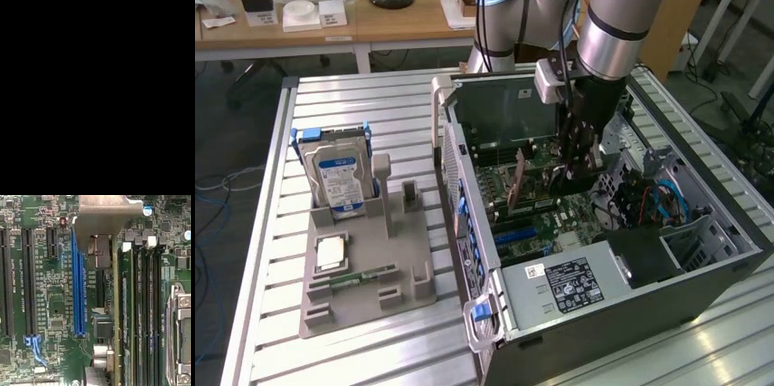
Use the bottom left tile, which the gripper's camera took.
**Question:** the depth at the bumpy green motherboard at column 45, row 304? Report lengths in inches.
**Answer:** 10.3 inches

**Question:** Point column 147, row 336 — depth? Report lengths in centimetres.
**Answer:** 27.1 centimetres

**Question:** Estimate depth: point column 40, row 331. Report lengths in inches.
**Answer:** 10.4 inches

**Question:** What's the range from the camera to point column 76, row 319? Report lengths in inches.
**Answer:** 10.2 inches

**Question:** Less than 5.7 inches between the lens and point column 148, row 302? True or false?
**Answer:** false

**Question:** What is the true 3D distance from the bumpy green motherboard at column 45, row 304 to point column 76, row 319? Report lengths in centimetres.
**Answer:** 2.9 centimetres

